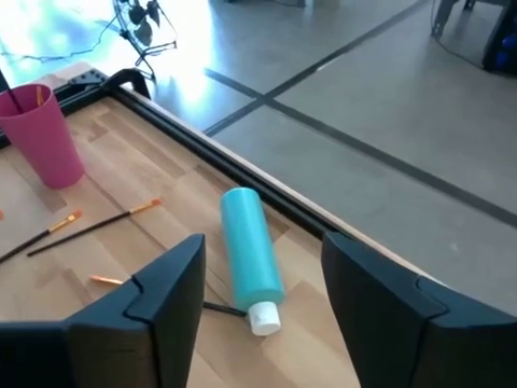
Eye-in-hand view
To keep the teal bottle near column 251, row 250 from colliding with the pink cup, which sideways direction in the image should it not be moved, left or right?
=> left
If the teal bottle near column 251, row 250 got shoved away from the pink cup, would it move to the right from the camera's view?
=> yes
